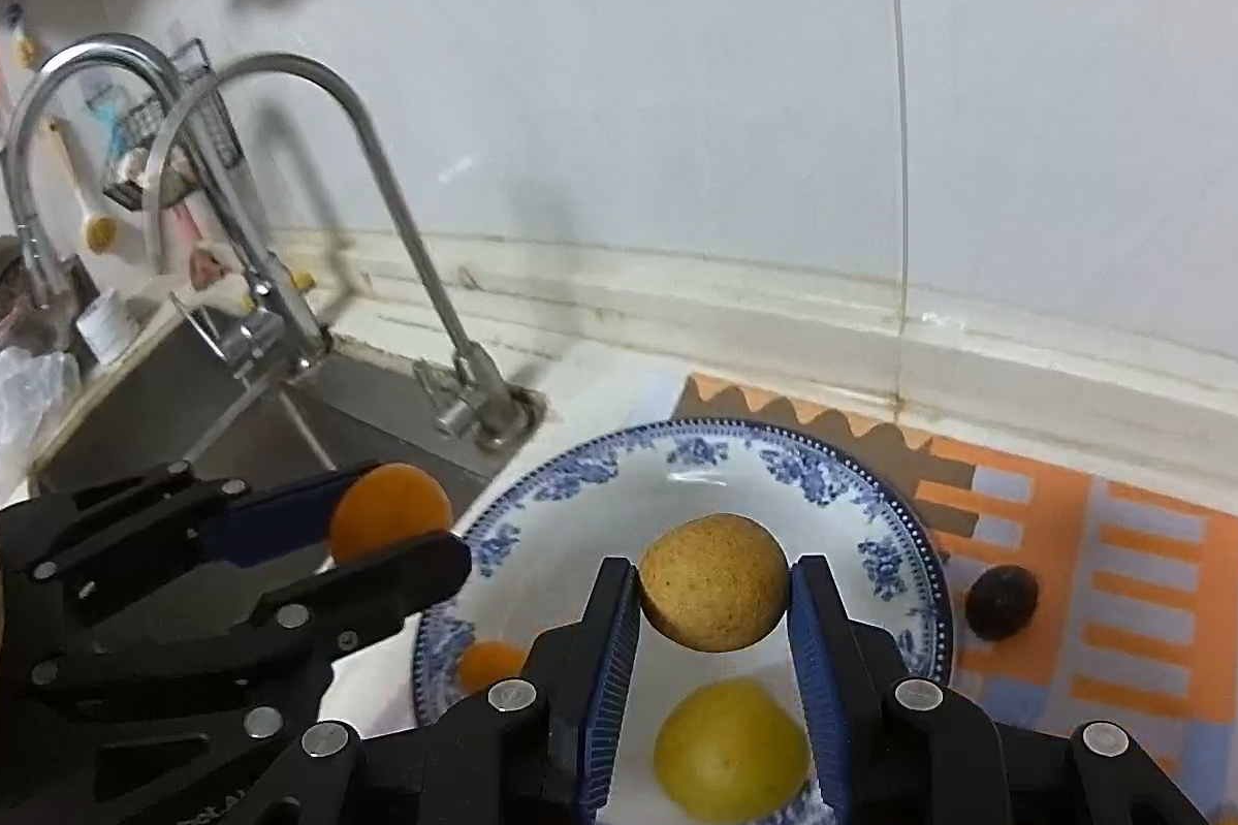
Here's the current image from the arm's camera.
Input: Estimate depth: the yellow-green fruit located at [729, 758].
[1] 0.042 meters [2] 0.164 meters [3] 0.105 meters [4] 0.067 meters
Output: 2
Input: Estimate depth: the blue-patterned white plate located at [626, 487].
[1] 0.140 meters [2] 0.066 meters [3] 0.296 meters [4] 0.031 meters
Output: 3
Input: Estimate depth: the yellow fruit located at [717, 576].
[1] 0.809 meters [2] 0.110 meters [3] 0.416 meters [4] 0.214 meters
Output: 2
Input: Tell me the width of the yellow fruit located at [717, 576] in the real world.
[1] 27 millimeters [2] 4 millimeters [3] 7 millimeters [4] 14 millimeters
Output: 1
